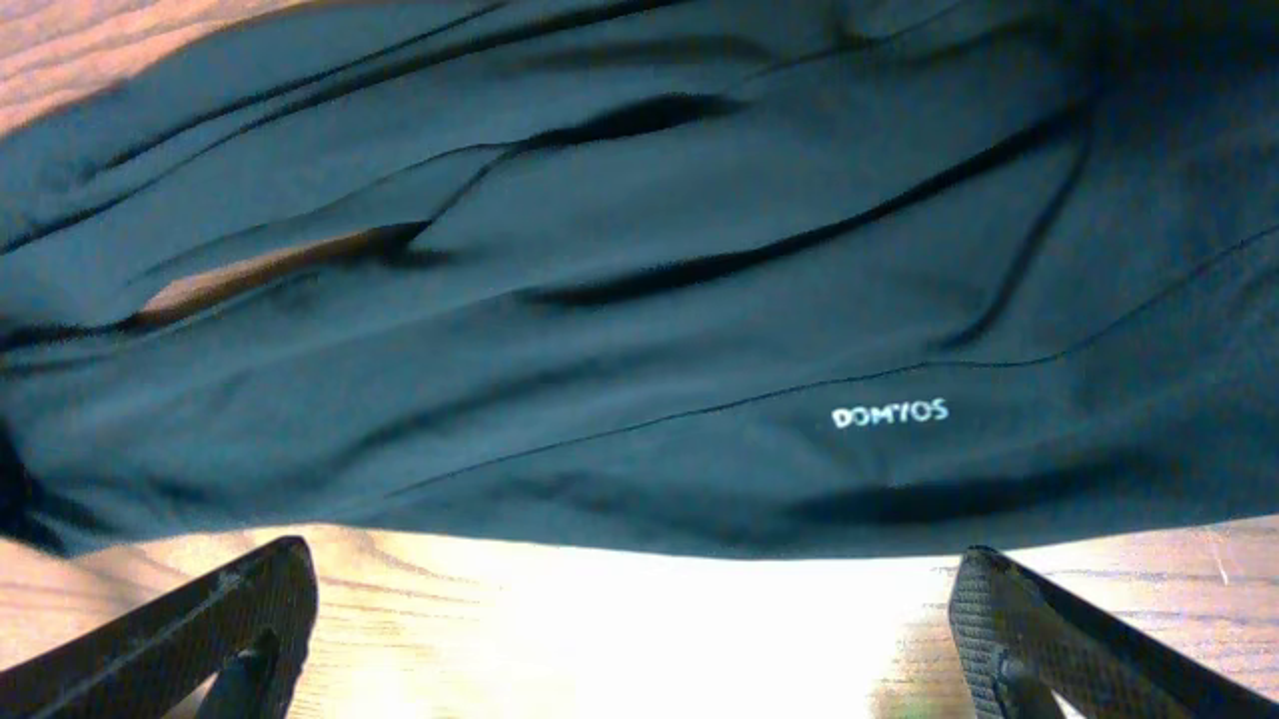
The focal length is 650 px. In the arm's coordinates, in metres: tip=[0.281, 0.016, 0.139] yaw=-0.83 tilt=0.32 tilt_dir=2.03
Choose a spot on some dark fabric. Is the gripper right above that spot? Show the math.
Dark fabric: pixel (810, 296)
Going straight down, the gripper lands at: (767, 319)
Gap right in the image ≈ 0.014 m
Gap up in the image ≈ 0.010 m
Image right, in the arm's axes = (cos(yaw), sin(yaw)) = (cos(-0.83), sin(-0.83)) = (0.675, -0.738)
Image up, in the arm's axes = (-sin(yaw), cos(yaw)) = (0.738, 0.675)
Move = gap right × image right + gap up × image up = 0.014 × (0.675, -0.738) + 0.010 × (0.738, 0.675) = (0.017, -0.004) m
Target = tip + move = (0.281, 0.016) + (0.017, -0.004) = (0.298, 0.012) m
Length of the move = √(0.017² + (-0.004)²) = 0.017 m
Lined up (within 0.02 m)? 0.017 < 0.02, so yes
